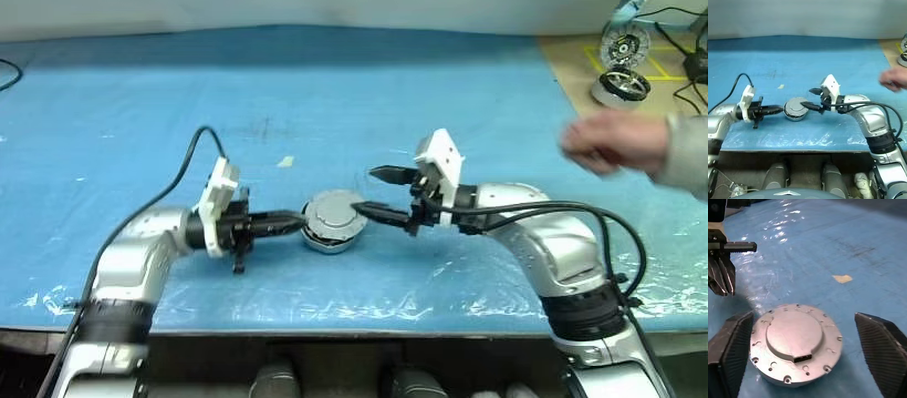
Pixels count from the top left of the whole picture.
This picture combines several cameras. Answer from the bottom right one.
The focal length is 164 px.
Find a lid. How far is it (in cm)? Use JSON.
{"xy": [795, 333], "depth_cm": 16.0}
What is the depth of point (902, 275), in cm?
26.3
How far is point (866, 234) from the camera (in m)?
0.38
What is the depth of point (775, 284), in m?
0.30
